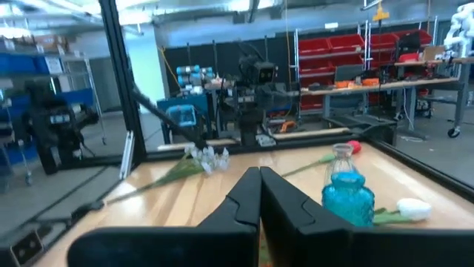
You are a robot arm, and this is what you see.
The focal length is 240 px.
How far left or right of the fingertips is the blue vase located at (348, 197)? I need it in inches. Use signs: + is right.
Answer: 4.1
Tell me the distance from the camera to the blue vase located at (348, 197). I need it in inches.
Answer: 9.7
